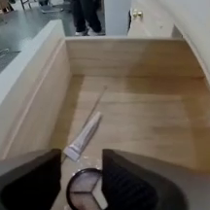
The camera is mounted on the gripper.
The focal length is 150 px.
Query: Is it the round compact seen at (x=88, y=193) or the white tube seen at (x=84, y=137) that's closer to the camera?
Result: the round compact
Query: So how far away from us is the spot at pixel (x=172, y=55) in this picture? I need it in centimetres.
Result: 21.5 cm
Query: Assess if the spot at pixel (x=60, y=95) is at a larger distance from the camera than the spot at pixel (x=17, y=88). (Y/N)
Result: Y
